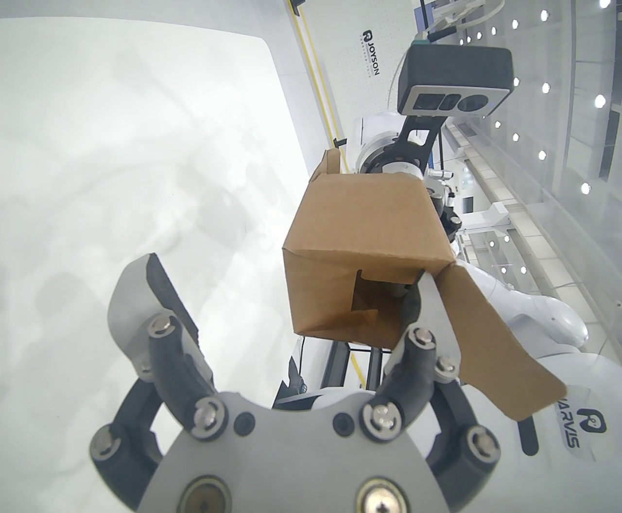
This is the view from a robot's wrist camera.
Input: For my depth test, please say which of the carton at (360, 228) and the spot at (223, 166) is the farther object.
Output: The spot at (223, 166)
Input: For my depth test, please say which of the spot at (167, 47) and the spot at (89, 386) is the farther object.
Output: The spot at (167, 47)
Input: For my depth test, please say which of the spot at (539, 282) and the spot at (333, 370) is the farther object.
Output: The spot at (539, 282)
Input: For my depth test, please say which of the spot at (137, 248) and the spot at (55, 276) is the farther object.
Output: The spot at (137, 248)
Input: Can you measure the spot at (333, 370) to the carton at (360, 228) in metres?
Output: 2.203 meters
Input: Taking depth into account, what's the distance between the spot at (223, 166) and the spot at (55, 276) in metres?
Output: 0.260 meters
